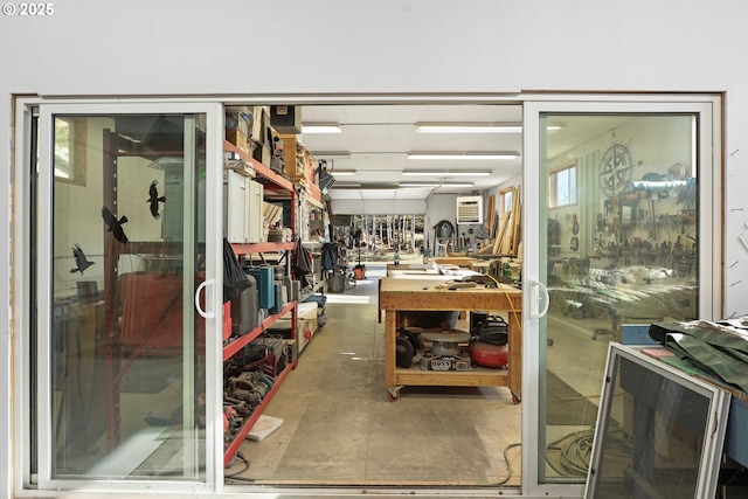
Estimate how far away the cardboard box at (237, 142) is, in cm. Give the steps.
Edges: (225, 130), (250, 148)
Physical size ≈ 18.8 cm
Size in pixels = sqrt((250 - 225)^2 + (148 - 130)^2) = 31 px
Focal length ≈ 410 px
Depth = focal length * physical size / size in pixels = 410 * 18.8 / 31 = 248.6 cm
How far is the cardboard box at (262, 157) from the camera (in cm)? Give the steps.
Edges: (264, 144), (264, 165)
Physical size ≈ 15.9 cm
Size in pixels = 165 - 144 = 21 px
Depth = focal length * physical size / size in pixels = 410 * 15.9 / 21 = 310.4 cm
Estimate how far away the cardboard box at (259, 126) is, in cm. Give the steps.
Edges: (262, 106), (259, 141)
Physical size ≈ 26.4 cm
Size in pixels = sqrt((262 - 259)^2 + (141 - 106)^2) = 35 px
Depth = focal length * physical size / size in pixels = 410 * 26.4 / 35 = 309.3 cm
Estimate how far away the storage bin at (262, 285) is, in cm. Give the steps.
Edges: (259, 266), (263, 309)
Physical size ≈ 32.9 cm
Size in pixels = sqrt((263 - 259)^2 + (309 - 266)^2) = 43 px
Depth = focal length * physical size / size in pixels = 410 * 32.9 / 43 = 313.7 cm
